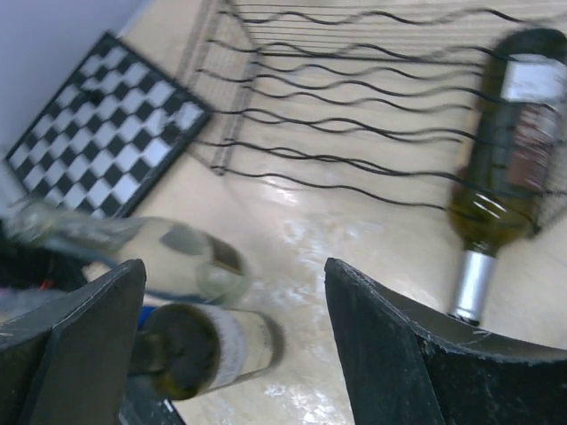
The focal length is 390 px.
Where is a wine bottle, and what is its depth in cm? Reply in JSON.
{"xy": [205, 345], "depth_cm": 28.7}
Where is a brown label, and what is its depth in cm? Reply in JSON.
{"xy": [534, 127], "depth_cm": 33.6}
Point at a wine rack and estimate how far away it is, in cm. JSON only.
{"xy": [345, 75], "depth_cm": 51.1}
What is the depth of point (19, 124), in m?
0.75
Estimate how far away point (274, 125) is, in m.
0.53
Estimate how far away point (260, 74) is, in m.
0.56
